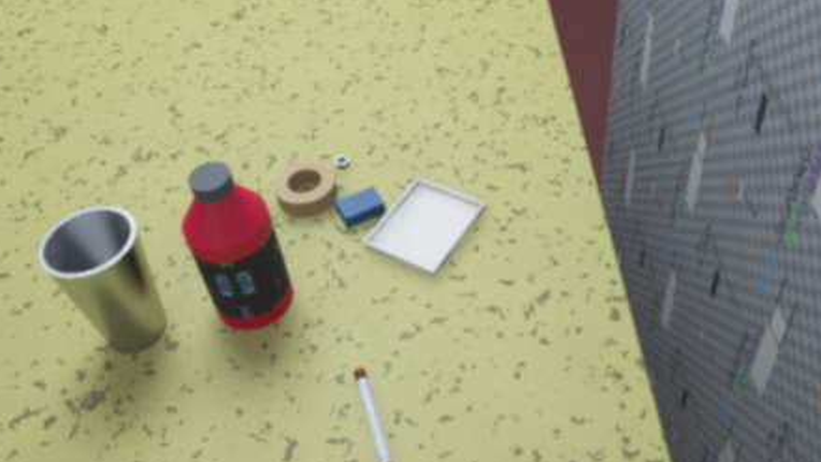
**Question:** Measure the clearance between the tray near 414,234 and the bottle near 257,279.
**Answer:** 7 cm.

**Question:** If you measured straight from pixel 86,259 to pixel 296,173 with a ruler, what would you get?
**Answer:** 20 cm.

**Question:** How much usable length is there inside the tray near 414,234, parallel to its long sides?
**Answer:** 9 cm.

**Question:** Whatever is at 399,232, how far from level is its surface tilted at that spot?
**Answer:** 0 degrees.

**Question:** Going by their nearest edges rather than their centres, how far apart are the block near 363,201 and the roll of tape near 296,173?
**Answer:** 1 cm.

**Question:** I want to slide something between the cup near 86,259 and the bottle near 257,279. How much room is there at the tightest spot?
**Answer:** 3 cm.

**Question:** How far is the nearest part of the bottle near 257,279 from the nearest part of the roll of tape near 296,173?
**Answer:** 6 cm.

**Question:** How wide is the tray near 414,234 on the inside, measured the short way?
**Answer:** 7 cm.

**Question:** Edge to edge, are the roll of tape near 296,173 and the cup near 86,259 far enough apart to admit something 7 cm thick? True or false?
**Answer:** True.

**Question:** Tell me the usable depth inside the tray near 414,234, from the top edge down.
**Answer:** 1 cm.

